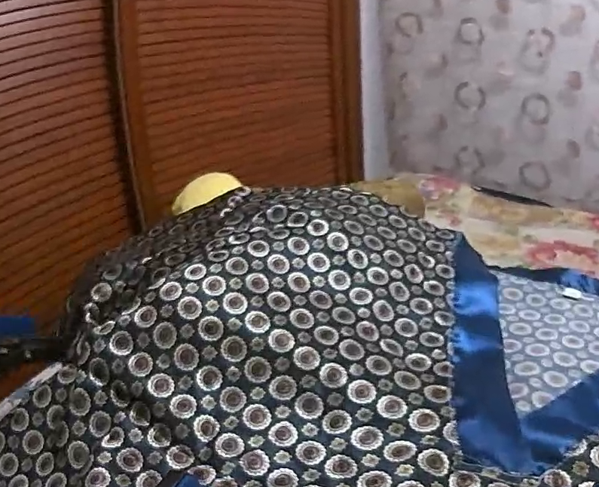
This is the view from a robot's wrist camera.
Q: i need the depth for the surface at <332, 202>
Measure in inches. No need to be exact.
A: 16
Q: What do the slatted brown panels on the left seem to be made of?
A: Wood, by the look of it
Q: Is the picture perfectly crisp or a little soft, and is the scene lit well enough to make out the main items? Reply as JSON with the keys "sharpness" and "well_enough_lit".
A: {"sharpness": "a little soft", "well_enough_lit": true}
Q: Give me the range from the camera to the floral bedspread at pixel <597, 242>. Measure in inches. No need to be exact.
A: 43
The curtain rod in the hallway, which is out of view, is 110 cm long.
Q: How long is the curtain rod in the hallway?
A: 110 cm
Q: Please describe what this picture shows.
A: A dark satiny cover with a pattern of pale circles and a shiny blue border is spread over a bed, with slatted brown panels and a ring-patterned wall behind it.
